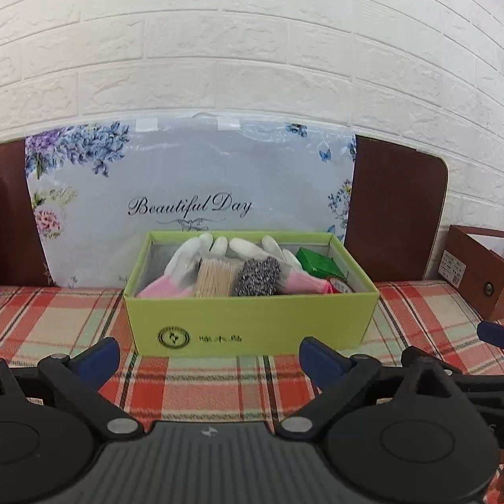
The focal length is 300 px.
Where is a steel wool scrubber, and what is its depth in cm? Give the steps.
Pixel: (259, 277)
Opposite edges: (237, 276), (280, 276)
Span in the image = 280 - 237 = 43 px
Physical span ≈ 4.7 cm
Distance = focal length * physical span / span in the image = 300 * 4.7 / 43 = 32.8 cm
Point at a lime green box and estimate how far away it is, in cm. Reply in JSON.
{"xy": [253, 321], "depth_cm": 29.8}
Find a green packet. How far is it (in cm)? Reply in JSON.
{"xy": [318, 263], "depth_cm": 37.8}
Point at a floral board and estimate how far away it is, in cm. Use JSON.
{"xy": [189, 213], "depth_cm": 40.6}
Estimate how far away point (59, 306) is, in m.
0.402
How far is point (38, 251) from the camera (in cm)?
42.6
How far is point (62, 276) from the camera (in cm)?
45.0
